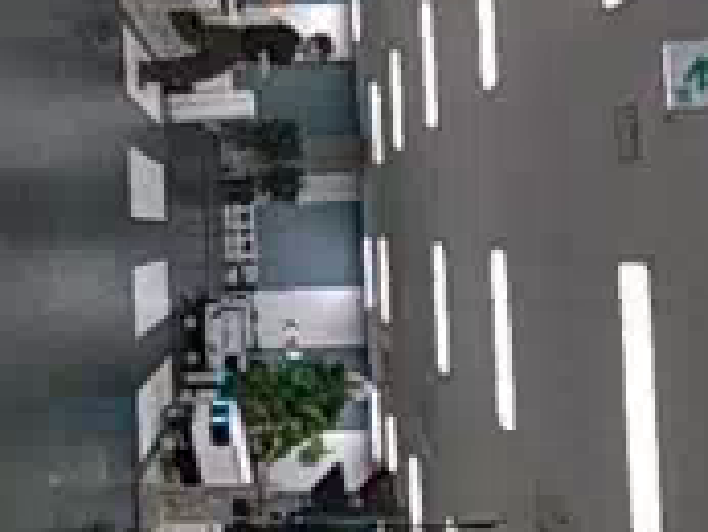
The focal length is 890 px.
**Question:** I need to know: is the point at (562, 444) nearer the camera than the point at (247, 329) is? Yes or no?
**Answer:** yes

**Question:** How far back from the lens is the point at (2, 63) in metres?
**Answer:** 3.55 meters

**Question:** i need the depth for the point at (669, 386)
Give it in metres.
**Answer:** 3.96 meters

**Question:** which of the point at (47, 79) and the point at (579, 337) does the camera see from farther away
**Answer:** the point at (579, 337)

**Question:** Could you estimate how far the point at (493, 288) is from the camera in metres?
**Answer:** 6.92 meters

